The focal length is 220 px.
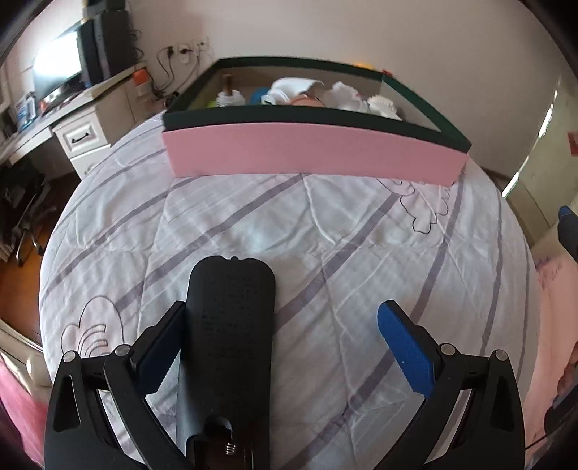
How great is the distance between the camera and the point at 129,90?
0.68 metres

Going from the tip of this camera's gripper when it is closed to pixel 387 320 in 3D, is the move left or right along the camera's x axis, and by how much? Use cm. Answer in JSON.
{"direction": "right", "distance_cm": 5.1}

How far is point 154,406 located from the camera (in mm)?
73

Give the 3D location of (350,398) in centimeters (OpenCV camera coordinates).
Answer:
(3.2, 7.7, 8.4)

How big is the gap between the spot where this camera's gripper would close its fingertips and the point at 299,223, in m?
0.05

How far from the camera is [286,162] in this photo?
0.545ft

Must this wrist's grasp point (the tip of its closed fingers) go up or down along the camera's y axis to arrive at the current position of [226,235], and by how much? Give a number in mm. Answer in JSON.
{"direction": "up", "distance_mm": 36}

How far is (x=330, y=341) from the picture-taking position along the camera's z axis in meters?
0.10

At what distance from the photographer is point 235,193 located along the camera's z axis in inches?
6.14

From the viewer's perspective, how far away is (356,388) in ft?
0.28

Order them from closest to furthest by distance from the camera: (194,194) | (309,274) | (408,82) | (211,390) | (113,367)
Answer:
(113,367), (211,390), (309,274), (194,194), (408,82)

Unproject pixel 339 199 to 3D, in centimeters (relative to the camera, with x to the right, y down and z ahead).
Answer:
(4.1, -2.9, 15.9)

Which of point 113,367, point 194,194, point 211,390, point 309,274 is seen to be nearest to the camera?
point 113,367

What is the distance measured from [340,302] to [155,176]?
6.82 inches

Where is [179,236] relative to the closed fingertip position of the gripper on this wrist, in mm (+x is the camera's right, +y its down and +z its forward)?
(-66, -36, 1)

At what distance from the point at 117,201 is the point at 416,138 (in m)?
0.25

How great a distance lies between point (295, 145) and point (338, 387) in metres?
0.15

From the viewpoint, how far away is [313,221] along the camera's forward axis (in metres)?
0.14

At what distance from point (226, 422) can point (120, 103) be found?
44.76 inches

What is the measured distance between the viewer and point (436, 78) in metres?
0.93

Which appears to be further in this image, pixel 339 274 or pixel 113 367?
pixel 339 274

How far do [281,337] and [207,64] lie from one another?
1.29 m

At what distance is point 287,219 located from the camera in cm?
14.5

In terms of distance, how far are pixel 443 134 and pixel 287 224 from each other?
0.16m

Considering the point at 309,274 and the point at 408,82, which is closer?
the point at 309,274

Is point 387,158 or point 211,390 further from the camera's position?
point 387,158

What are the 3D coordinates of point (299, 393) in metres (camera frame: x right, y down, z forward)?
(0.007, 0.072, 0.085)
